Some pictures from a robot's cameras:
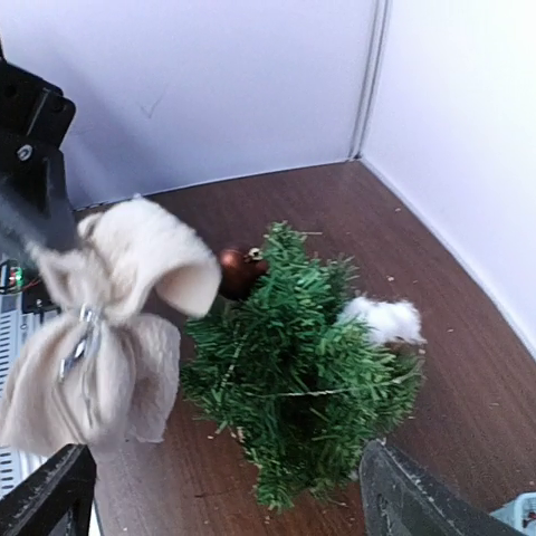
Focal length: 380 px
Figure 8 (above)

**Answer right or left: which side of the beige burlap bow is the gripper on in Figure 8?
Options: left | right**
right

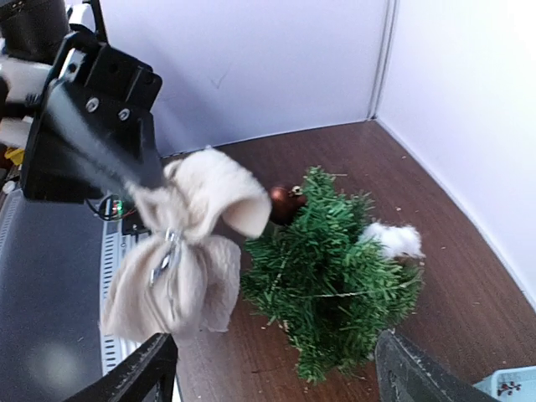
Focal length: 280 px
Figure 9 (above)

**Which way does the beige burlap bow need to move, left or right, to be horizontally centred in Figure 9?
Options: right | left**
right

